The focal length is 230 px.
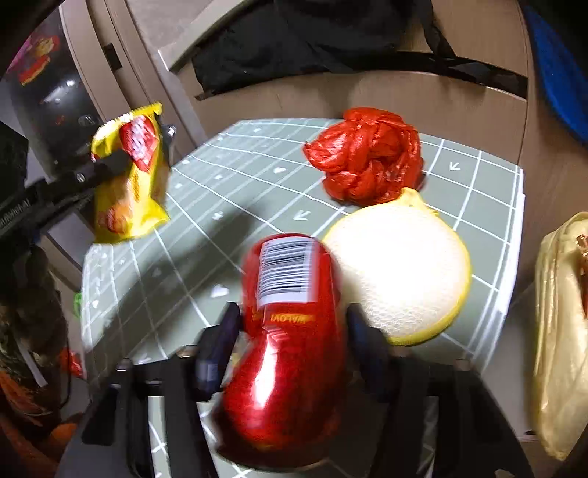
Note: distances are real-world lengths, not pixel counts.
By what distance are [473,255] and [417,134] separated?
115 millimetres

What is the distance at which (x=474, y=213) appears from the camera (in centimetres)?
15.1

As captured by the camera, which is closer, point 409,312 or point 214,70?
point 409,312

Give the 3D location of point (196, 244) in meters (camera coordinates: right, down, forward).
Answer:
(-0.107, -0.005, 0.233)

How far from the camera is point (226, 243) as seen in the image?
21.7 centimetres

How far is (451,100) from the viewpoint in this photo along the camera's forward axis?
0.18m

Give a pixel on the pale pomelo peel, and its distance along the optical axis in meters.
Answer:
(401,272), 0.129 meters

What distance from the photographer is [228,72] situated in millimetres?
394

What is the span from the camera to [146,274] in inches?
9.08

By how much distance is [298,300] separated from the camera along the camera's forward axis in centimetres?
9.0

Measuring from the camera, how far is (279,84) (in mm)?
363

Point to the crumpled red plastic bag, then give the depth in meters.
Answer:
[367,157], 0.165 meters

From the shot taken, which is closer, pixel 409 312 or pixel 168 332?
pixel 409 312

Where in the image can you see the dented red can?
(290, 316)

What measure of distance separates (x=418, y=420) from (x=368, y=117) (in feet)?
0.71

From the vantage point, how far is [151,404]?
124mm

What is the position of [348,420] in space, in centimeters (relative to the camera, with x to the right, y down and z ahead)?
(3.1, 9.5, 9.7)

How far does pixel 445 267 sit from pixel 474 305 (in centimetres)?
3.5

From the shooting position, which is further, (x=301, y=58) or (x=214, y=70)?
(x=214, y=70)

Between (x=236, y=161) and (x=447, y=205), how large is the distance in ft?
1.01
